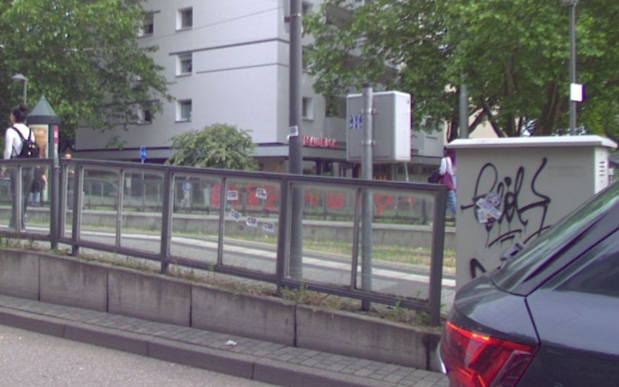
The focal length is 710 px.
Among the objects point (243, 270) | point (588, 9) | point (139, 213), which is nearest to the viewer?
point (243, 270)

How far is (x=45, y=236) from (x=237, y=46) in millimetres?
33545

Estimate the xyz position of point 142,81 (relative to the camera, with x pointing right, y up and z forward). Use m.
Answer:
(-10.05, 6.61, 41.93)

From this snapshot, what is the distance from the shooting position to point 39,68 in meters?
33.1

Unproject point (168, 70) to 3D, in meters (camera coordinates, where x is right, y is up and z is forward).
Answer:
(-8.72, 7.45, 43.36)

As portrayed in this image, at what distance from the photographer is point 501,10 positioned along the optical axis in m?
26.2

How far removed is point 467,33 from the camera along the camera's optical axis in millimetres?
29616

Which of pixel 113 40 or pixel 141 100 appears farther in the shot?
pixel 141 100

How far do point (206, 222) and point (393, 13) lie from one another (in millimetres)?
20652

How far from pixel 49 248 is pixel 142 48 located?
39221mm

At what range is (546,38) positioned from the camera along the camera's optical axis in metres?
27.7

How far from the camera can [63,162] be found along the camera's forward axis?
22.5 feet

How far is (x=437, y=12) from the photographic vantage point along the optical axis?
33049 mm

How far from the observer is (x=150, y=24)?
146 ft

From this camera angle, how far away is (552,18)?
2765 centimetres

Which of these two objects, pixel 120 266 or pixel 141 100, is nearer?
pixel 120 266

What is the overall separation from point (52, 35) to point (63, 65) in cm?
661

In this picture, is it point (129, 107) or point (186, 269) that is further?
point (129, 107)

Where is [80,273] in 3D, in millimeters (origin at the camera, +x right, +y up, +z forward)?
(-2158, -750, 6522)

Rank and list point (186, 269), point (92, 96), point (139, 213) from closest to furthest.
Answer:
1. point (186, 269)
2. point (139, 213)
3. point (92, 96)

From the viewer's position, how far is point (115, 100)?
38.2 m

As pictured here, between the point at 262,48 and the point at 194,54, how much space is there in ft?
16.1

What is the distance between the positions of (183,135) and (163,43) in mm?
10895
